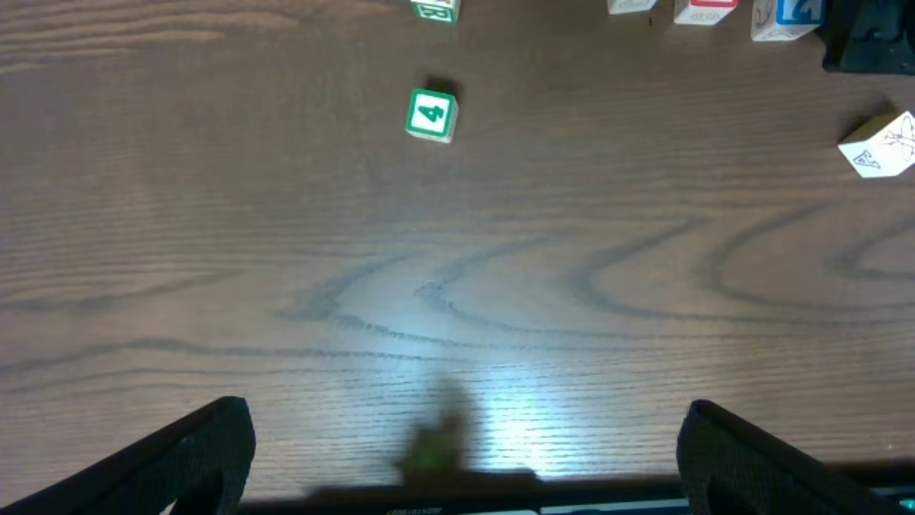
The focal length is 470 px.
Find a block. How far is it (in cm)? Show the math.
Pixel: (433, 106)
Endpoints: (408, 110), (455, 120)
Size in pixels = sqrt((455 - 408)**2 + (120 - 110)**2) = 48 px
Physical size ~ 3.3 cm
Distance from the camera = focal length * physical size / size in pixels = 470 * 3.3 / 48 = 32.3 cm
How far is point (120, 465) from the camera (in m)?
0.064
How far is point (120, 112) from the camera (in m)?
0.368
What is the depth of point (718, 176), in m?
0.336
